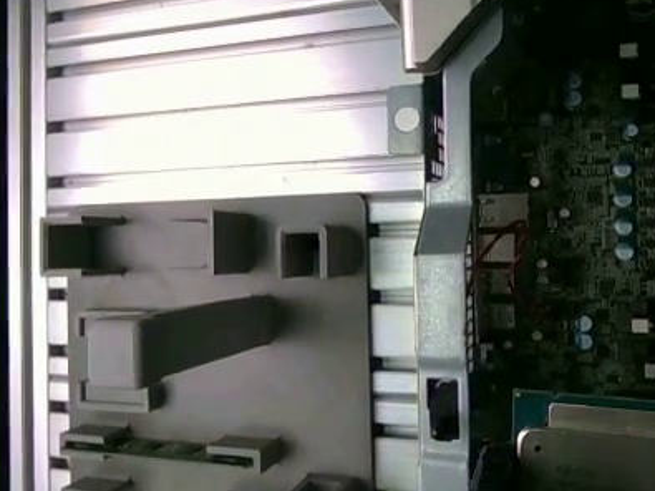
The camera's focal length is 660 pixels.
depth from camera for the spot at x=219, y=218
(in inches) 13.5 in
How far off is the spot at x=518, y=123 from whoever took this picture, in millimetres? 303 mm
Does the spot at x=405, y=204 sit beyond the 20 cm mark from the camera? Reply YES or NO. YES
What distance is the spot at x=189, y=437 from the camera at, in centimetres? 38.0 cm
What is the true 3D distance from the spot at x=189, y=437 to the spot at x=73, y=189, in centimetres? 16.9 cm
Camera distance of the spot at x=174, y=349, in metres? 0.275 m
